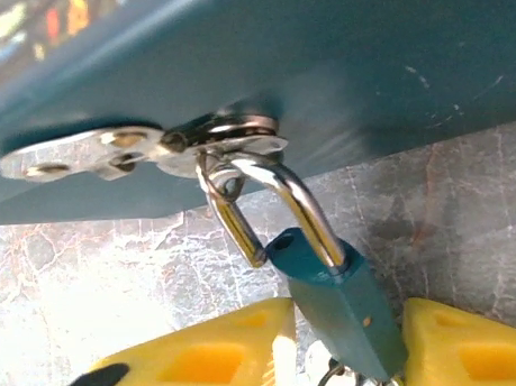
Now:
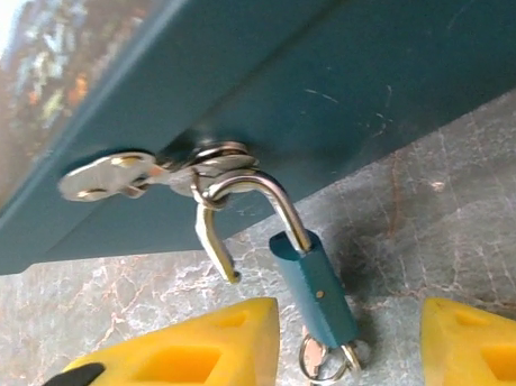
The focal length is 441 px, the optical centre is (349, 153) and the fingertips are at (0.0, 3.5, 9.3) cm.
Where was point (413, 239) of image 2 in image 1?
[443, 251]
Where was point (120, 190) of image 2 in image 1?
[91, 168]
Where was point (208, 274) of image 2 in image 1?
[158, 248]
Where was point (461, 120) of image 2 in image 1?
out of view
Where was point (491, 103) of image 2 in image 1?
out of view
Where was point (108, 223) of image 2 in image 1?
[48, 197]
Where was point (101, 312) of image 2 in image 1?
[4, 270]
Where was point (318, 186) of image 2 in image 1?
[324, 169]
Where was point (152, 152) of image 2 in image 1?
[159, 126]
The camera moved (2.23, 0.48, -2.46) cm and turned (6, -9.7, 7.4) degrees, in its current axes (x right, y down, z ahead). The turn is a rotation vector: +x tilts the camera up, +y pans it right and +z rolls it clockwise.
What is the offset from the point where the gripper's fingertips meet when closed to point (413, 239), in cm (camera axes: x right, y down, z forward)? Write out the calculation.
Same point in image 1: (443, 251)
Lens distortion: small
Without the rotation = (443, 251) rotated by (-6, 9.7, -7.4) degrees = (545, 289)
Disparity in x = 545 - 413 = 132 px
Pixels from centre = 545 - 349 = 196 px
Depth = (focal length * move right - pixels from centre * move ahead) / disparity = (441 * 2.23 - 196 * (-2.46)) / 132 = (983.43 - (-482.16)) / 132 = 1465.59 / 132 = 11.1 cm
Right of the camera = (x - centre x) * depth / focal length = (413 - 349) * 11.1 / 441 = 1.6 cm
Down from the camera = (y - centre y) * depth / focal length = (239 - 153) * 11.1 / 441 = 2.2 cm
From the fingertips = (right, down, depth) - fingertips = (1.6, 2.2, 11.1) - (0.0, 3.5, 9.3) = (1.6, -1.3, 1.8) cm
Between the fingers? no
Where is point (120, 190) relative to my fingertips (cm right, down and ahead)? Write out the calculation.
Same point in image 1: (91, 168)
Lens distortion: small
Without the rotation = (91, 168) rotated by (-6, 9.7, -7.4) degrees = (187, 238)
Disparity in x = 187 - 120 = 67 px
Pixels from centre = 187 - 349 = -162 px
Depth = (focal length * move right - pixels from centre * move ahead) / disparity = (441 * 2.23 - (-162) * (-2.46)) / 67 = (983.43 - 398.52) / 67 = 584.91 / 67 = 8.7 cm
Right of the camera = (x - centre x) * depth / focal length = (120 - 349) * 8.7 / 441 = -4.5 cm
Down from the camera = (y - centre y) * depth / focal length = (190 - 153) * 8.7 / 441 = 0.7 cm
From the fingertips = (right, down, depth) - fingertips = (-4.5, 0.7, 8.7) - (0.0, 3.5, 9.3) = (-4.5, -2.8, -0.6) cm
Between the fingers? no
